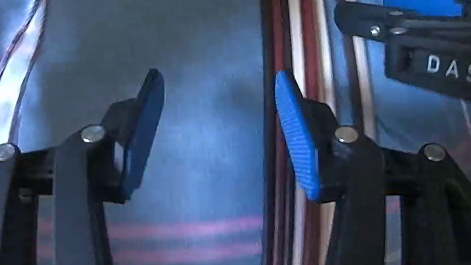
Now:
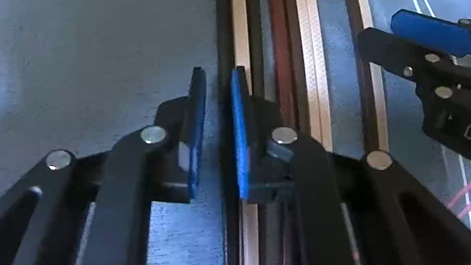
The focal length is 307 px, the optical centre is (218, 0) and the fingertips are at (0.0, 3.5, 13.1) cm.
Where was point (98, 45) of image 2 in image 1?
[139, 14]
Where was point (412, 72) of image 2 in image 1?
[379, 30]
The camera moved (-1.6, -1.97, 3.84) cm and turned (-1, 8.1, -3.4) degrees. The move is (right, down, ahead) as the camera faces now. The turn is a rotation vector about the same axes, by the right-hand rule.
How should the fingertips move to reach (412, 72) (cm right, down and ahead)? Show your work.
Same point in image 1: (379, 30)
Lens distortion: too large to triangulate
Estimated depth ~ 11.6 cm
Right of the camera ~ 8.8 cm
Down from the camera ~ 3.2 cm
Offset = (right, down, depth) - fingertips = (8.8, 3.2, 11.6) - (0.0, 3.5, 13.1) = (8.8, -0.3, -1.5) cm
Would the fingertips close on that exact spot? no
